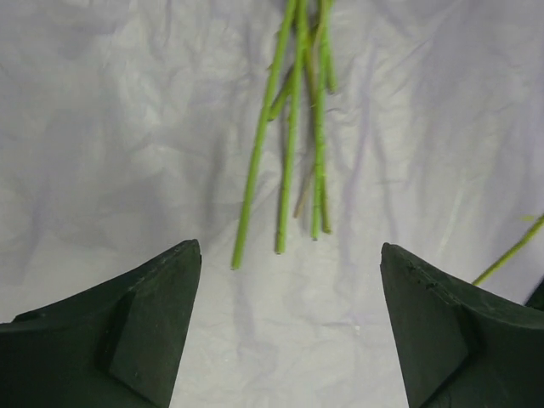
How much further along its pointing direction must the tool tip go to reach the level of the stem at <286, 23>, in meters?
about 0.149 meters
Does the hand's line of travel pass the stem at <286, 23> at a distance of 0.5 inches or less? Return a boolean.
false
